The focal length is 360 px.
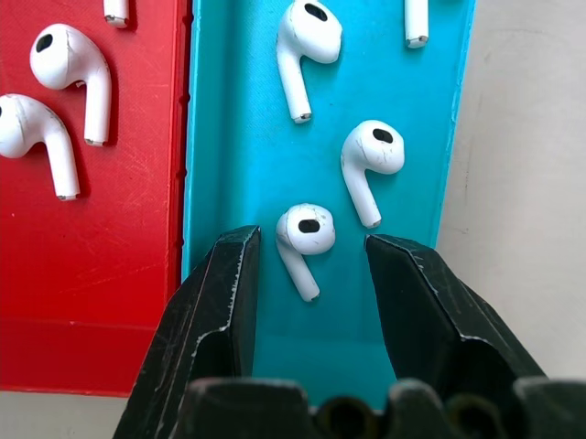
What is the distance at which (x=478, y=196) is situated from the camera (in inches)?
4.46

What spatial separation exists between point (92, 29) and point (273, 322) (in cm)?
10.0

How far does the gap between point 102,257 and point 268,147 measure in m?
0.063

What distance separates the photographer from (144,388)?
54 mm

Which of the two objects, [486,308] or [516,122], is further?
[516,122]

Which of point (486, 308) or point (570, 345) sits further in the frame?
point (570, 345)

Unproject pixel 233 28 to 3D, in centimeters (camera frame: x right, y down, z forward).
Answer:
(-1.5, -5.3, 10.0)

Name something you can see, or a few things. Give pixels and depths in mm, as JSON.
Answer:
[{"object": "tray", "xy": [229, 137], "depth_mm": 103}]

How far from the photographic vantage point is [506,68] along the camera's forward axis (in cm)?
10.8

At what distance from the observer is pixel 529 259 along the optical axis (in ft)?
0.385

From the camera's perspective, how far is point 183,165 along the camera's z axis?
0.097 m

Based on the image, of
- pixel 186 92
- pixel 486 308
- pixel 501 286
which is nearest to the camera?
pixel 486 308

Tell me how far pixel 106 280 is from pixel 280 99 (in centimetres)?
7.9

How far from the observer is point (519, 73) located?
10.8 centimetres

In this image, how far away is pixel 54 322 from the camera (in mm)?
118

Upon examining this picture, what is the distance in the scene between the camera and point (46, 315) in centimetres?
11.8

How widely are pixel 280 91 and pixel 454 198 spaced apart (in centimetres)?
6.3

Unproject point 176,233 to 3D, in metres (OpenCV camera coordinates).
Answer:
(-0.030, 0.004, 0.096)
